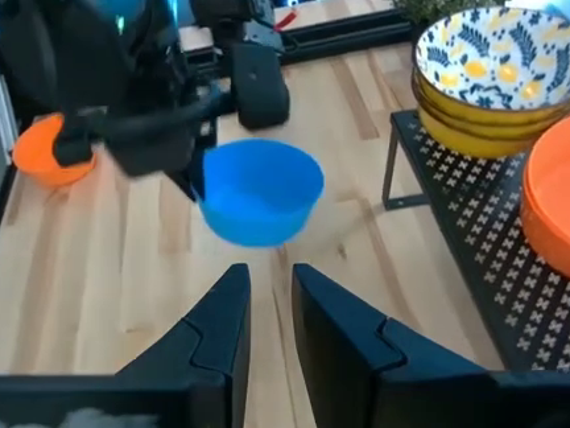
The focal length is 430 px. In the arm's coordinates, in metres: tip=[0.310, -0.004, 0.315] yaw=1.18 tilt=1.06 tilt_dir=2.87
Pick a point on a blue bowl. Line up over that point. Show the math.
Blue bowl: at (263, 176)
Going straight down, the gripper lands: below the image
Error right in the image ≈ -0.031 m
Error up in the image ≈ 0.244 m
Image right, in the arm's axes = (cos(yaw), sin(yaw)) = (cos(1.18), sin(1.18)) = (0.381, 0.925)
Image up, in the arm's axes = (-sin(yaw), cos(yaw)) = (-0.925, 0.381)
Move = error right · image right + error up · image up = -0.031 · (0.381, 0.925) + 0.244 · (-0.925, 0.381) = (-0.238, 0.064) m
Goal = tip + move = (0.310, -0.004) + (-0.238, 0.064) = (0.072, 0.060) m
Distance to move = √((-0.238)² + 0.064²) = 0.246 m
Lined up before moving (within 0.02 m)? 0.246 ≥ 0.02, so no
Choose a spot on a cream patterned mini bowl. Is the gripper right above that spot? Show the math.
Cream patterned mini bowl: at (507, 60)
Going straight down, the gripper lands: below the image
Error right in the image ≈ 0.186 m
Error up in the image ≈ 0.268 m
Image right, in the arm's axes = (cos(yaw), sin(yaw)) = (cos(1.18), sin(1.18)) = (0.381, 0.925)
Image up, in the arm's axes = (-sin(yaw), cos(yaw)) = (-0.925, 0.381)
Move = error right · image right + error up · image up = 0.186 · (0.381, 0.925) + 0.268 · (-0.925, 0.381) = (-0.177, 0.274) m
Goal = tip + move = (0.310, -0.004) + (-0.177, 0.274) = (0.133, 0.270) m
Distance to move = √((-0.177)² + 0.274²) = 0.326 m
Lined up (within 0.02 m)? 0.326 ≥ 0.02, so no
